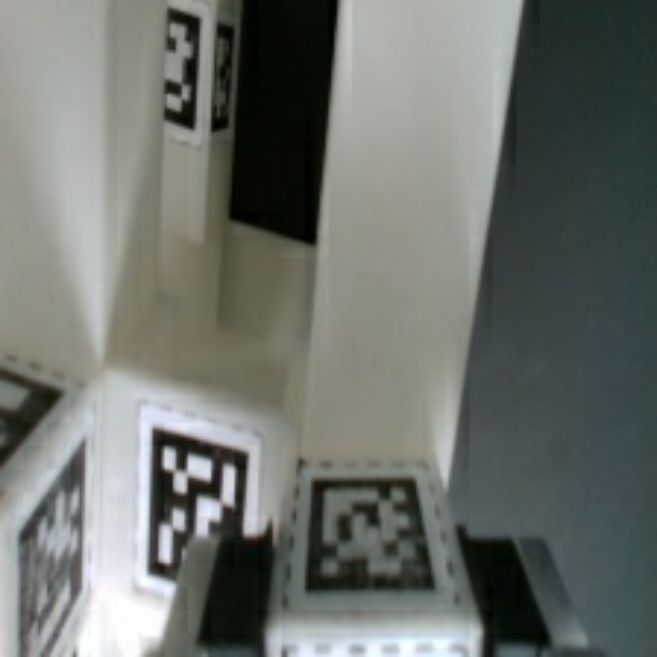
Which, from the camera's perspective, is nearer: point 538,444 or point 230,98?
point 230,98

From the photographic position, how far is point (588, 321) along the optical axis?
18.8 cm

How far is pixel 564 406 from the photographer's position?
19.5 centimetres

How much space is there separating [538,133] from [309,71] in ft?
0.289

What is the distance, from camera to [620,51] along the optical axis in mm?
171

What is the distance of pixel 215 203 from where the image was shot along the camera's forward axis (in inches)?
6.09

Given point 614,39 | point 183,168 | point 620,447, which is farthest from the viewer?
point 620,447

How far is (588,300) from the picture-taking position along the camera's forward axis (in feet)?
0.613

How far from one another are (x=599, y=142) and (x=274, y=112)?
0.124 m

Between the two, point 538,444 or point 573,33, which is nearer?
point 573,33

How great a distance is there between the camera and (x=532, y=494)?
0.661 ft

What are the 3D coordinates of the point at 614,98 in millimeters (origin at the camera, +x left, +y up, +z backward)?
(-105, 47, -174)

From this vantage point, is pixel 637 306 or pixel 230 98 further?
pixel 637 306

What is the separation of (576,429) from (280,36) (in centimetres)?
15.1

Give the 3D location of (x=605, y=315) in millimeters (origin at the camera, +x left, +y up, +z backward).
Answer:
(-110, 2, -188)

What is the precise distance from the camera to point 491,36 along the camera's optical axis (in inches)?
3.08

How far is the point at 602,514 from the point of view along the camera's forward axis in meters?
0.202

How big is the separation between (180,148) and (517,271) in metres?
0.130

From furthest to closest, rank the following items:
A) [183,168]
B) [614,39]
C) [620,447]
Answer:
[620,447], [614,39], [183,168]

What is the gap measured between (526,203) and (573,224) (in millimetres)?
19

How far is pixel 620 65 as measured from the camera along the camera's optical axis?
0.565 feet

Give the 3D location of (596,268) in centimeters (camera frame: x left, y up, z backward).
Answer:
(-10.5, 1.2, -18.5)

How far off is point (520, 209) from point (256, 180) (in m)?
0.104
